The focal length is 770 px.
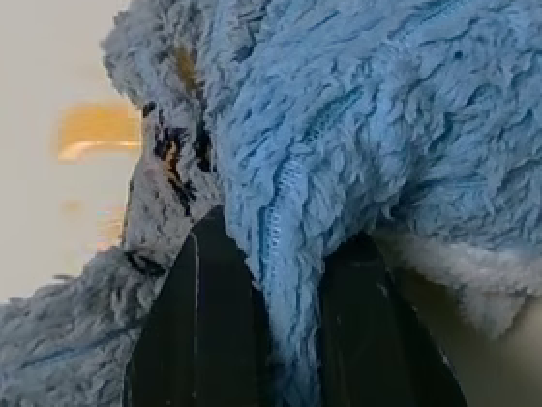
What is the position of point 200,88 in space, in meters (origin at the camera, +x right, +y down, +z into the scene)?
(-0.011, -0.018, 0.121)

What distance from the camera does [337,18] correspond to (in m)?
0.112

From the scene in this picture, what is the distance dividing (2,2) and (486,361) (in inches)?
5.99

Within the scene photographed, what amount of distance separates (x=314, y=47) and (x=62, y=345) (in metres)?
0.059

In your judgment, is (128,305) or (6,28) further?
(6,28)

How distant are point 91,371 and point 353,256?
0.044m

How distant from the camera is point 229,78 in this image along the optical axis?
0.114m

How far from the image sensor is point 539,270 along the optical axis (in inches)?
4.86

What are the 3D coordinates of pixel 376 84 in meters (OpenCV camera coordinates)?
(0.015, -0.017, 0.107)

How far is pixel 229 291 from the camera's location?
0.096 meters

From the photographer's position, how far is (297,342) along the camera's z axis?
0.316 feet

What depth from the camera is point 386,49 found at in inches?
4.28

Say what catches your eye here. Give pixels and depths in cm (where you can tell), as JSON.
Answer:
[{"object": "water", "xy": [95, 128]}, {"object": "rag", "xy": [378, 103], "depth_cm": 10.6}]

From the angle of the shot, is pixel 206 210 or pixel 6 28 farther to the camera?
pixel 6 28

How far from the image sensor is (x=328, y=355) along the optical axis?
3.56 inches

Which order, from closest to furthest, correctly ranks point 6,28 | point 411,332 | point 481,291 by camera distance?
1. point 411,332
2. point 481,291
3. point 6,28

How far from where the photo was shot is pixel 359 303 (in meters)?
0.095

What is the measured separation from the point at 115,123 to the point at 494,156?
0.298 ft
